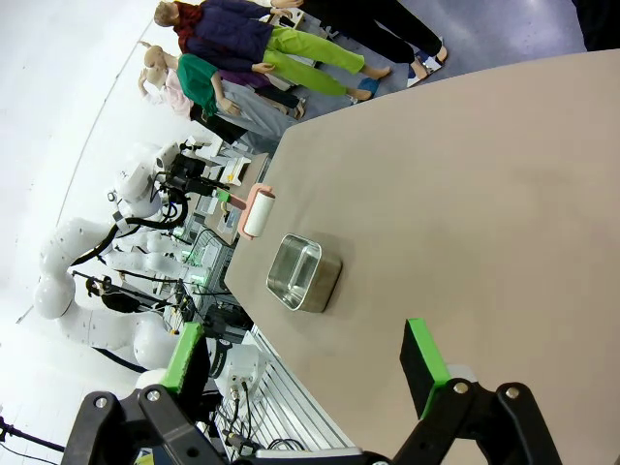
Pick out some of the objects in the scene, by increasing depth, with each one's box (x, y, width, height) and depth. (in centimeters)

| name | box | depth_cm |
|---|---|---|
| metal rectangular container | [266, 233, 76, 80] | 73.8 |
| mannequin | [253, 0, 195, 87] | 187.5 |
| mannequin | [154, 0, 237, 101] | 215.0 |
| mannequin | [144, 46, 152, 95] | 231.7 |

